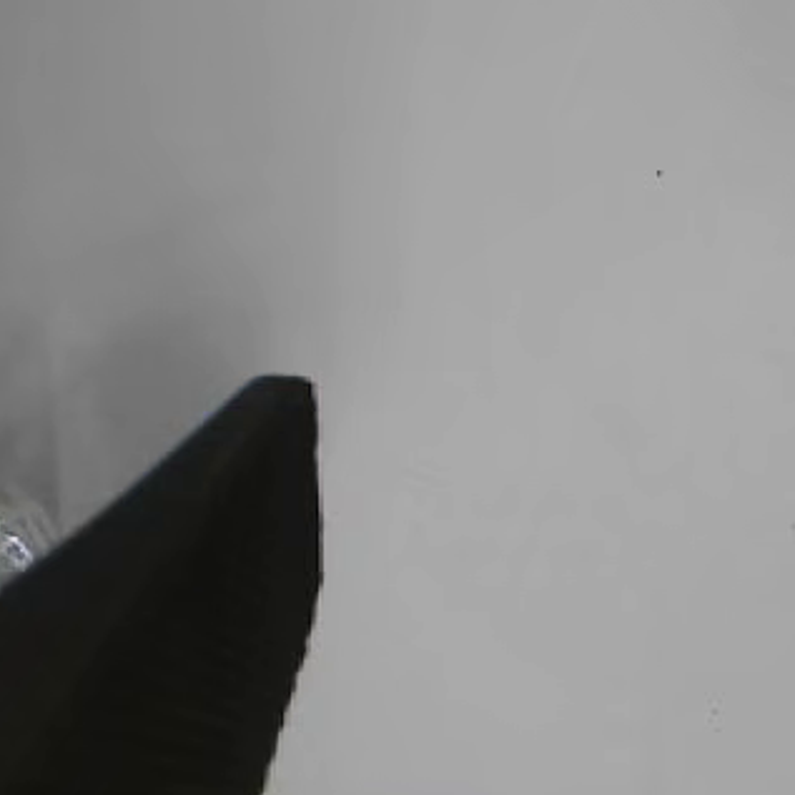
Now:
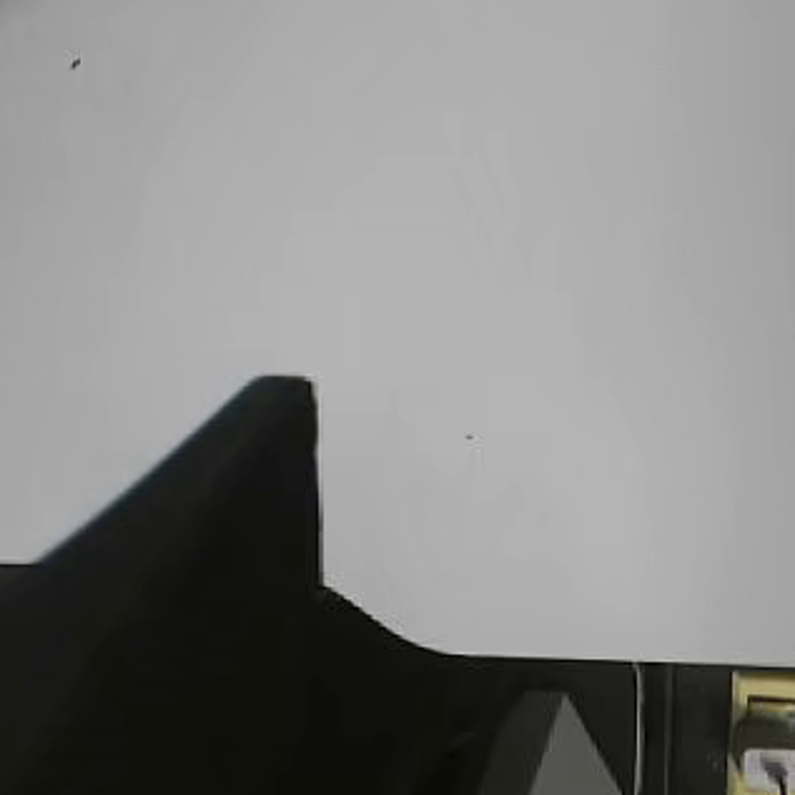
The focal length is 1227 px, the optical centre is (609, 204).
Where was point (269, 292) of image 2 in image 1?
out of view
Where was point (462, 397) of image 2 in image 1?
out of view
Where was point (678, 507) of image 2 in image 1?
out of view
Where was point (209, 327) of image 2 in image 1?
out of view
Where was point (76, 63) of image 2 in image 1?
hidden
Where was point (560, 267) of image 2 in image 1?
out of view
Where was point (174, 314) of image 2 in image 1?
out of view
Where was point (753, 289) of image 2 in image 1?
out of view
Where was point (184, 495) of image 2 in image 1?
on the gripper
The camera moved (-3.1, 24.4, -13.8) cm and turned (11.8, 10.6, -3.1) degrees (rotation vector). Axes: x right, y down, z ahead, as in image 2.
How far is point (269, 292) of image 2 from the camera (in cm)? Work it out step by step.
In image 1: out of view, so can't triangulate
Estimated depth ≈ 41.2 cm
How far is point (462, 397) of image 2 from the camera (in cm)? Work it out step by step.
In image 1: out of view, so can't triangulate
Estimated depth ≈ 40.2 cm
